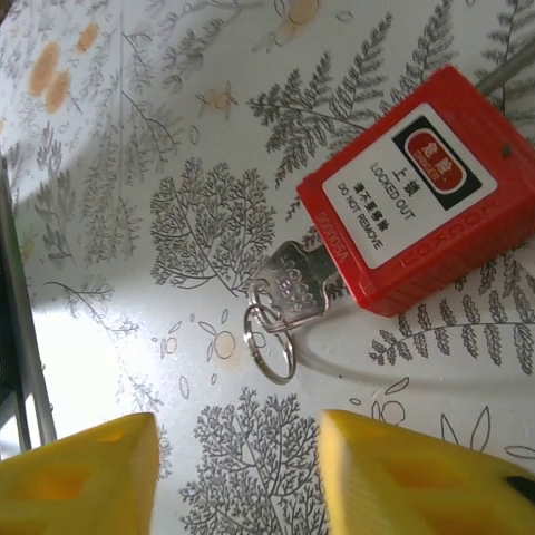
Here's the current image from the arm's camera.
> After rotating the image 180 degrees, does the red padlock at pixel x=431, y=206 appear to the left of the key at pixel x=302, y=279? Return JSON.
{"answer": "yes"}
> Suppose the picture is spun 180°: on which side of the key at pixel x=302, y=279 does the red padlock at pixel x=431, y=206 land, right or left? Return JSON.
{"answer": "left"}
